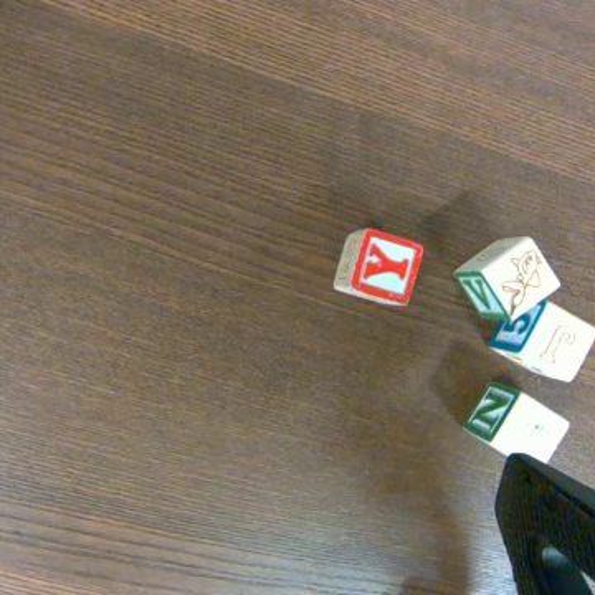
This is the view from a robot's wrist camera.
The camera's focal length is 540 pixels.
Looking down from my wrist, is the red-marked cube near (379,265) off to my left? No
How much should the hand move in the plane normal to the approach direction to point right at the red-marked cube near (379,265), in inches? right by 2.6 / down by 1.0
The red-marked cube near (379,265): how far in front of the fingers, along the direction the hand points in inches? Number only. 6.4
